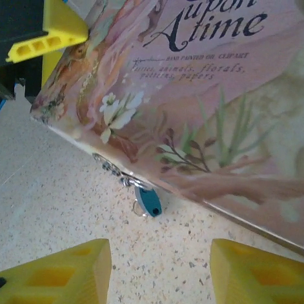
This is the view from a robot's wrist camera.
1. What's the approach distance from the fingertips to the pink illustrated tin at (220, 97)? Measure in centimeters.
Approx. 2.8 centimeters.
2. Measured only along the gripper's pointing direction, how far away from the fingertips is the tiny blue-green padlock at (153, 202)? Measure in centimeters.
Approx. 8.6 centimeters.
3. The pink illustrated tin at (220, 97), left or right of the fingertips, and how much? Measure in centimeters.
Right by 2.3 centimeters.
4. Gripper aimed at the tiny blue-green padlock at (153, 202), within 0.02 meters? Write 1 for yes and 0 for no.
0
